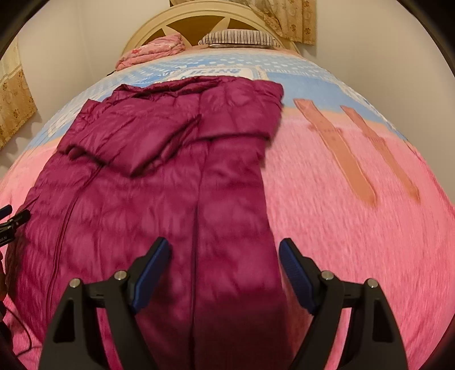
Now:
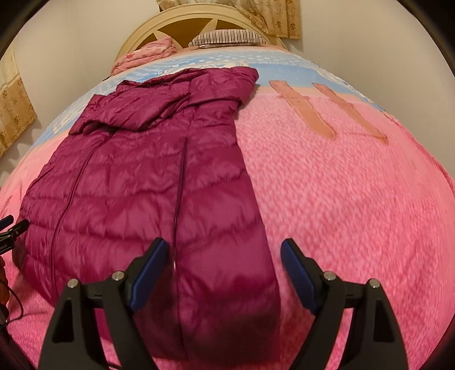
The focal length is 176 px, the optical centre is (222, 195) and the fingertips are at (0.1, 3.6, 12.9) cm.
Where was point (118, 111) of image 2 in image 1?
[107, 138]
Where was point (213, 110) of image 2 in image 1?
[233, 154]
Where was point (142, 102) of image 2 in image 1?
[137, 127]
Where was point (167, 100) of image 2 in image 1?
[170, 129]
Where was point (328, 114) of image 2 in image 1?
[366, 162]
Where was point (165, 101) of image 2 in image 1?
[166, 132]
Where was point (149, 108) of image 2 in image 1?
[145, 141]
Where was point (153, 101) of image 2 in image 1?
[151, 130]
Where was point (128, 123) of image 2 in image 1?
[118, 161]
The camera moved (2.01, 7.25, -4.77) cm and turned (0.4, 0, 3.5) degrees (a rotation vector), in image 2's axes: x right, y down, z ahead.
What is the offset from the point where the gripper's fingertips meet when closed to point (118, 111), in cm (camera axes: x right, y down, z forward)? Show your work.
In image 1: (107, 138)
Lens distortion: too large to triangulate
Depth by eye ~ 21.7 cm
Right of the camera ~ -16.3 cm
Down from the camera ~ -13.1 cm
From the fingertips = (right, down, depth) - fingertips = (-16.3, -13.1, 21.7) - (0.1, 3.6, 12.9) = (-16.4, -16.7, 8.8) cm
Is that point where the fingertips would close? no
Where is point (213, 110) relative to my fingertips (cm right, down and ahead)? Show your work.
In image 1: (233, 154)
Lens distortion: too large to triangulate
Depth by eye ~ 19.9 cm
Right of the camera ~ -1.2 cm
Down from the camera ~ -10.5 cm
From the fingertips = (right, down, depth) - fingertips = (-1.2, -10.5, 19.9) - (0.1, 3.6, 12.9) = (-1.3, -14.1, 7.0) cm
Is that point where the fingertips would close? no
